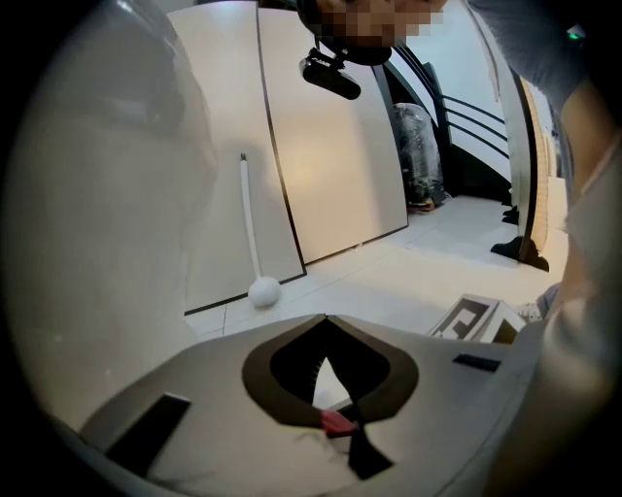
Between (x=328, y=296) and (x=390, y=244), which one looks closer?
(x=328, y=296)

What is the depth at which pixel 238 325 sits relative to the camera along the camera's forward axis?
0.369m

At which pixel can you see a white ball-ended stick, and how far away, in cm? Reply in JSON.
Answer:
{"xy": [262, 291], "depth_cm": 42.2}

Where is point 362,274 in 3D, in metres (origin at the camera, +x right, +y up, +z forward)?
(0.179, -0.097, 0.514)

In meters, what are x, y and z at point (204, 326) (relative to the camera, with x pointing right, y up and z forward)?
(-0.341, -0.248, 0.363)

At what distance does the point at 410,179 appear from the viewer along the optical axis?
109.6 cm

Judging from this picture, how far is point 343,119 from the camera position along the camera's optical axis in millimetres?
534

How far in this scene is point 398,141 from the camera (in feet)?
3.294

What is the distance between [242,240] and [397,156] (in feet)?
3.055

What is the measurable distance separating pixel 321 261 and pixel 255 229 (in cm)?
31.8

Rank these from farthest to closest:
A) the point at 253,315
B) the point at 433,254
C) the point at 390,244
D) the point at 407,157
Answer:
the point at 407,157, the point at 390,244, the point at 433,254, the point at 253,315

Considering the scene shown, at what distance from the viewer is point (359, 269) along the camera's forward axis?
54.5 centimetres

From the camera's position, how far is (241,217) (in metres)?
0.446

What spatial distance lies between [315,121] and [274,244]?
52.1cm

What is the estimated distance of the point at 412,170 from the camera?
1051mm

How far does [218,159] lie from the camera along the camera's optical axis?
38.4cm

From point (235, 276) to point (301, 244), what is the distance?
0.275m

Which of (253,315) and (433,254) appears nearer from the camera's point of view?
(253,315)
